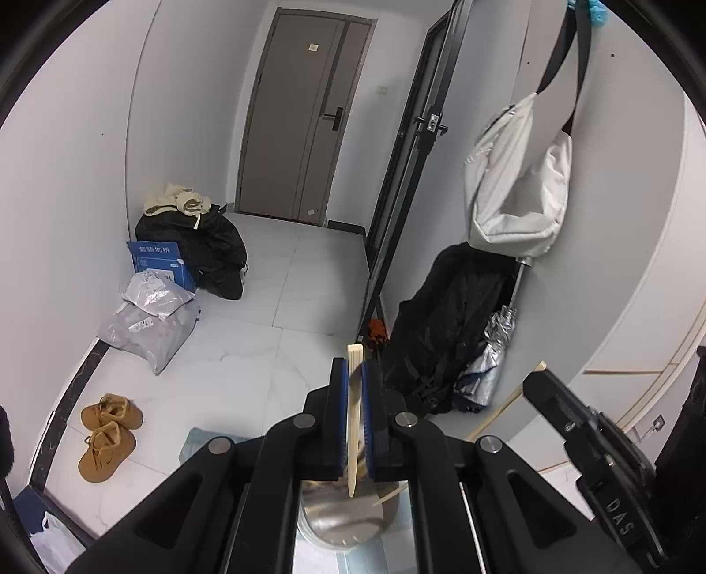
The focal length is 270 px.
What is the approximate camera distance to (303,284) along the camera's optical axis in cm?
158.8

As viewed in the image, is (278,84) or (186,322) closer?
(186,322)

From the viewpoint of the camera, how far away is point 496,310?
0.475 m

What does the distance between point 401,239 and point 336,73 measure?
1.654m

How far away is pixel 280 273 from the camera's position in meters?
1.629

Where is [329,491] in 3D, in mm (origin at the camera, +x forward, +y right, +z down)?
(237, -24, 201)

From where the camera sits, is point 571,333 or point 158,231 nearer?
point 571,333

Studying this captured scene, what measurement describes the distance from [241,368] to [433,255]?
2.757ft

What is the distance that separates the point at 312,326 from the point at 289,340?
0.517 feet

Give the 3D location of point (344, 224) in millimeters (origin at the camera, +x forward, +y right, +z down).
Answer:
(2453, -77, -713)

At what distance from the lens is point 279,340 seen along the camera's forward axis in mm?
1173

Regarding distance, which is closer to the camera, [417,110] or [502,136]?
[502,136]

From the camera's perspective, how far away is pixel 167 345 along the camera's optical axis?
860mm

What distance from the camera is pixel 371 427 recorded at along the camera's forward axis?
0.078 meters

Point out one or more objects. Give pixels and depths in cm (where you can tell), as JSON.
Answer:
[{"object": "door", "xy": [309, 119], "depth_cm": 188.0}, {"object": "hanging white bag", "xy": [516, 186], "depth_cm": 40.3}, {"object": "metal utensil holder", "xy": [349, 517], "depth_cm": 23.7}, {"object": "black coat", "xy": [446, 327], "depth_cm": 47.7}, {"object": "checked blue cloth", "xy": [199, 442]}, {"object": "wooden chopstick", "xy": [354, 424], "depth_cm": 12.0}]

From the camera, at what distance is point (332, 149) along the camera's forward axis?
2.045m

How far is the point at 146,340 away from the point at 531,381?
1.111 m

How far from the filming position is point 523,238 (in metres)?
0.353
